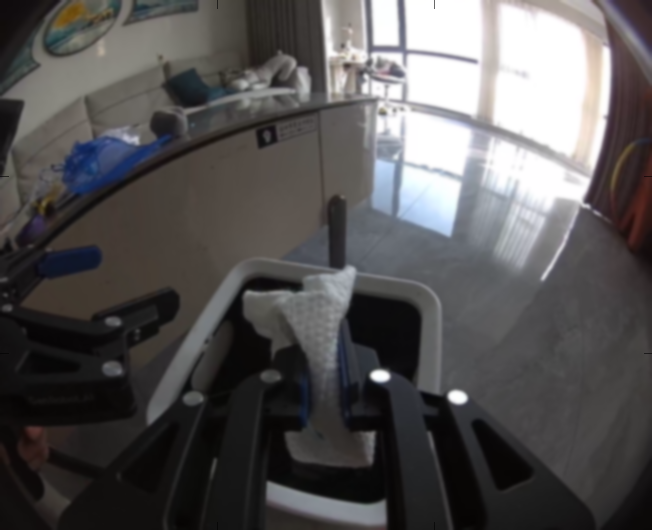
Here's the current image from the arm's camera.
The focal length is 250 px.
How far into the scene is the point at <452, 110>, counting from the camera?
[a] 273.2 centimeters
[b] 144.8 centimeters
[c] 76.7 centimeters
[a]
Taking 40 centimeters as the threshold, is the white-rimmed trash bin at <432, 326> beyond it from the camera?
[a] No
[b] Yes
[a]
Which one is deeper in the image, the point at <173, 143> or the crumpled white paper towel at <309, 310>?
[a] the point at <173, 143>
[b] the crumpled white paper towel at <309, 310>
[a]
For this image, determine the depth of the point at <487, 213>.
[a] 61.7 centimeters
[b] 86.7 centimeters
[b]
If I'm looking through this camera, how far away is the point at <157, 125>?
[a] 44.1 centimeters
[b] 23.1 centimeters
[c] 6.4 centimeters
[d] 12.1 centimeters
[b]
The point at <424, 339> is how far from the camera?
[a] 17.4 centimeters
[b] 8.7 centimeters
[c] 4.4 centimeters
[a]
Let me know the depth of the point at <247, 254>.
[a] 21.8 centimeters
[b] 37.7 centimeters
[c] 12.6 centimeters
[b]
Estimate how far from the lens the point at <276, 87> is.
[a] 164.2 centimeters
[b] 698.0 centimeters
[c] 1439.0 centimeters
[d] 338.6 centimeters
[a]
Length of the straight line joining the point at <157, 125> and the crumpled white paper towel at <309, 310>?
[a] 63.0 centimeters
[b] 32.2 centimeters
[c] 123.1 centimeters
[b]
